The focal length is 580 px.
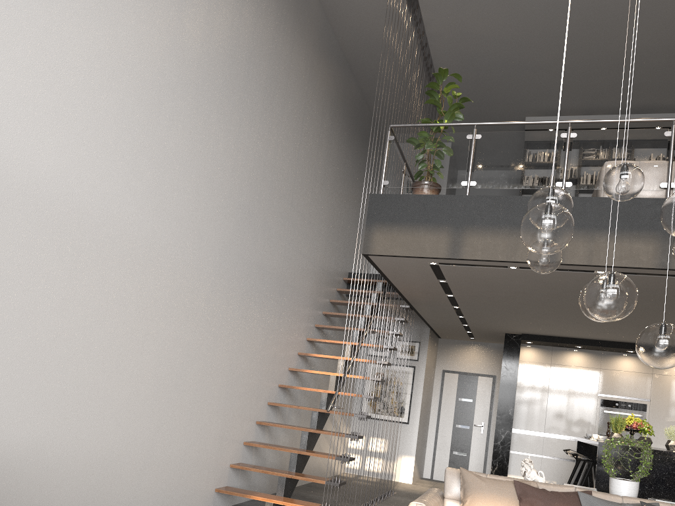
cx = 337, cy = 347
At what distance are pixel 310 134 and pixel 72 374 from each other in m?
4.58

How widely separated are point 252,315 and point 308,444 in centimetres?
150

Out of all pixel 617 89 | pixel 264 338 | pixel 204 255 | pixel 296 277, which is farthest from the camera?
pixel 617 89

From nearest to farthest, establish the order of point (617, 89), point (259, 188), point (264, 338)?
1. point (259, 188)
2. point (264, 338)
3. point (617, 89)

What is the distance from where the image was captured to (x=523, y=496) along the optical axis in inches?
164

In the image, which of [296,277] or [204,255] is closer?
[204,255]

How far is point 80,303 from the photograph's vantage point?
372 centimetres

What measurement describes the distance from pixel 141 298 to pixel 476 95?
21.2 feet

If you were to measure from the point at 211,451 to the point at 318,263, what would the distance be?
326 cm

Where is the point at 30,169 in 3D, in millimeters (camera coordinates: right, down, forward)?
(-1734, -1002, 3260)

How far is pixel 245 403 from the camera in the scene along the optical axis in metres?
6.11

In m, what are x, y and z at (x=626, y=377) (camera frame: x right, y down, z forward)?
(4.52, 0.48, 9.01)

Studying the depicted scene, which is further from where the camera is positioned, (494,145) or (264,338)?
(264,338)

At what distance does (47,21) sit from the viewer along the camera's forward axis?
327 cm

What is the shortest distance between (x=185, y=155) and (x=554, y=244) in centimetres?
322

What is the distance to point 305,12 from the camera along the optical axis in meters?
6.60

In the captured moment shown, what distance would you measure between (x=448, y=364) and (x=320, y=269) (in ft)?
13.4

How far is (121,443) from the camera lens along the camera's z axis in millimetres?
4247

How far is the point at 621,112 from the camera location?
27.9 ft

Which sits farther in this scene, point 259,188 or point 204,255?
point 259,188

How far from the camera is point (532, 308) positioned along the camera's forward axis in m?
7.02

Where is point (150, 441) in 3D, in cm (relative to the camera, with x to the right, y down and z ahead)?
(-148, 75, 458)

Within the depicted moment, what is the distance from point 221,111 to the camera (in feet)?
16.7
